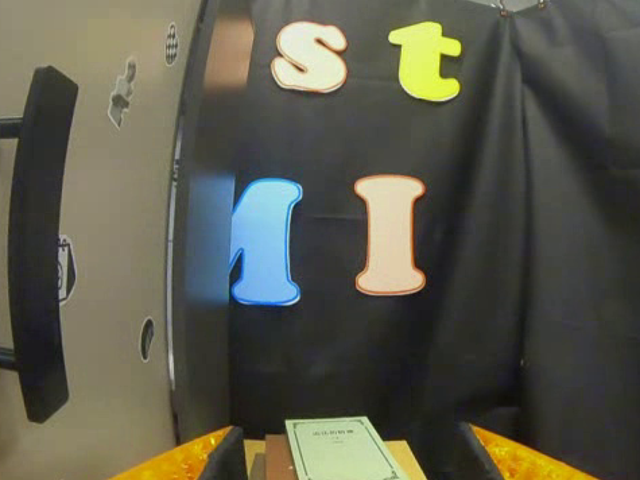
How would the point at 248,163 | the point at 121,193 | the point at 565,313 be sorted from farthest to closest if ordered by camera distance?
1. the point at 248,163
2. the point at 565,313
3. the point at 121,193

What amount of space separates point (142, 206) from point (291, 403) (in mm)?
695

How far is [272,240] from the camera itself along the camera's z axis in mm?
866

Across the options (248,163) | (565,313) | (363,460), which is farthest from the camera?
(248,163)

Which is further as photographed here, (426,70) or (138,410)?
(426,70)

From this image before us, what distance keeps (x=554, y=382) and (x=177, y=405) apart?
701 millimetres

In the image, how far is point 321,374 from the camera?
2.867ft

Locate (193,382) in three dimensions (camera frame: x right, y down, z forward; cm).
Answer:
(-14.1, 17.5, 43.7)

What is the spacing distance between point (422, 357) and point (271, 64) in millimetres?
810

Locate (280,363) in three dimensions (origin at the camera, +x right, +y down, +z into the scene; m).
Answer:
(-0.084, 0.290, 0.863)

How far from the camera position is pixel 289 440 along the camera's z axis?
0.645 metres

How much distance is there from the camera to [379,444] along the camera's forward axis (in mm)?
617

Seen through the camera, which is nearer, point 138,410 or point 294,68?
point 138,410

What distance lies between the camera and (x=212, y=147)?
0.483 meters

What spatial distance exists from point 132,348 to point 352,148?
0.705 m

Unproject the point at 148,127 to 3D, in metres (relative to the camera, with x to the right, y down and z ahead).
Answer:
(-0.138, -0.102, 0.316)

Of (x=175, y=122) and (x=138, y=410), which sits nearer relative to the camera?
(x=138, y=410)

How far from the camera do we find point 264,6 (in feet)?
2.891

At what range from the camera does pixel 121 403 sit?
27.2 cm

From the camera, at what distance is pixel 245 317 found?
2.804ft

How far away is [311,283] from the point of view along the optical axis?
34.48 inches

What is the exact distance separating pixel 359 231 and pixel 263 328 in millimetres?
301

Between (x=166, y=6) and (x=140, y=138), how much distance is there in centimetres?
13.5
